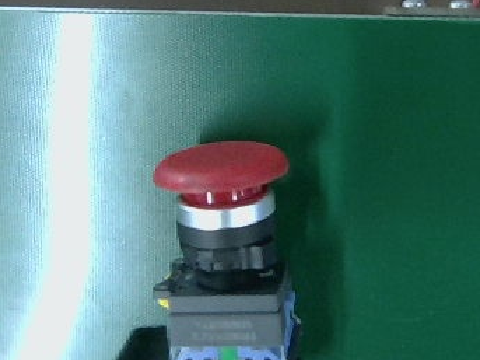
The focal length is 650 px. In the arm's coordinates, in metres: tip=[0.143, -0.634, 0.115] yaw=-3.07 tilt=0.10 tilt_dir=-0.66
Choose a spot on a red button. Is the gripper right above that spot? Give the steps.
Red button: pixel (226, 172)
Going straight down, the gripper lands at: (363, 274)
Offset right in the image ≈ -0.038 m
Offset up in the image ≈ 0.038 m
Image right, in the arm's axes = (cos(yaw), sin(yaw)) = (cos(-3.07), sin(-3.07)) = (-0.997, -0.072)
Image up, in the arm's axes = (-sin(yaw), cos(yaw)) = (0.072, -0.997)
Move = offset right × image right + offset up × image up = -0.038 × (-0.997, -0.072) + 0.038 × (0.072, -0.997) = (0.041, -0.035) m
Target = tip + move = (0.143, -0.634) + (0.041, -0.035) = (0.184, -0.669) m
Distance to move = √(0.041² + (-0.035)²) = 0.054 m
Lined up (within 0.02 m)? 0.054 ≥ 0.02, so no
